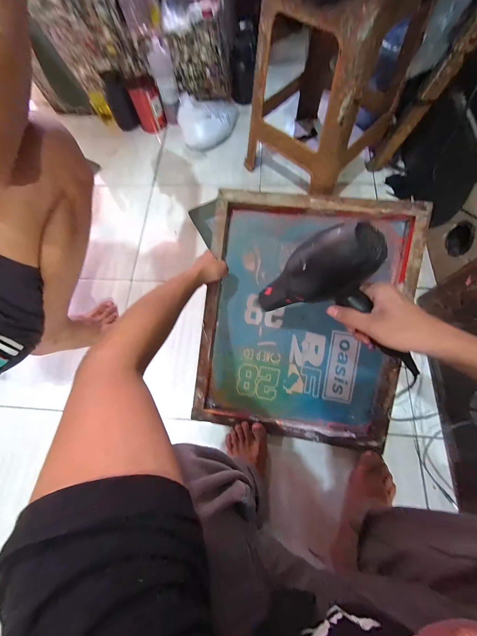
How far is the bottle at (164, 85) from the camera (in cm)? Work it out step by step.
Edge pixels: (152, 38), (177, 123)
Real size ≈ 33.2 cm
Apparent size = sqrt((177 - 152)^2 + (123 - 38)^2) = 89 px
Focal length ≈ 240 px
Depth = focal length * real size / apparent size = 240 * 33.2 / 89 = 89.5 cm
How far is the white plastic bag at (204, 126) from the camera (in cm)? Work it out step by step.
Edge pixels: (177, 120), (237, 120)
Real size ≈ 23.4 cm
Apparent size = 237 - 177 = 60 px
Depth = focal length * real size / apparent size = 240 * 23.4 / 60 = 93.6 cm
